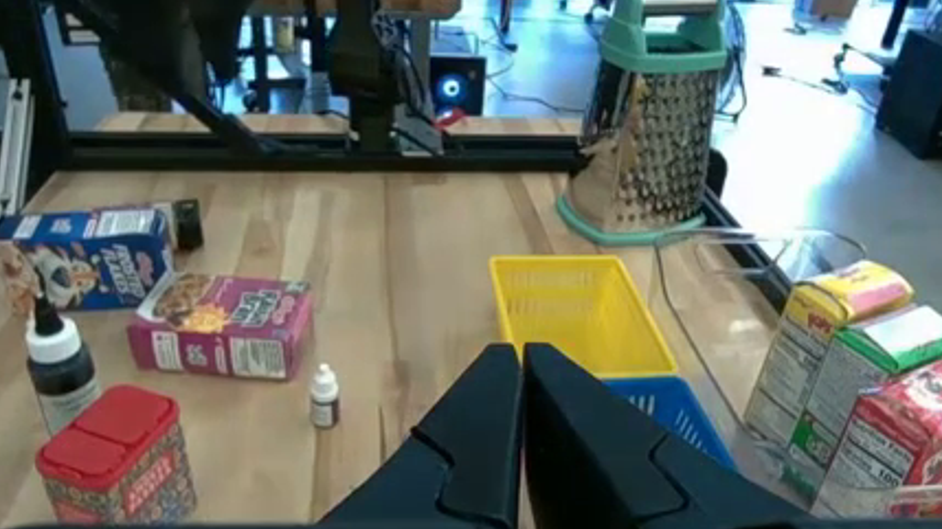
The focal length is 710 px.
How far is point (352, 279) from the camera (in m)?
0.654
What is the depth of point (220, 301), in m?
0.541
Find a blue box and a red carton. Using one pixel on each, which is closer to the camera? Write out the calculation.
Blue box: pixel (97, 253), depth ≈ 55.9 cm
Red carton: pixel (921, 437), depth ≈ 34.7 cm
Depths: 34.7 < 55.9
Closer: red carton
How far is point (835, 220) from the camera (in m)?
2.639
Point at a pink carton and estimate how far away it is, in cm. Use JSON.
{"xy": [218, 325], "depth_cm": 51.6}
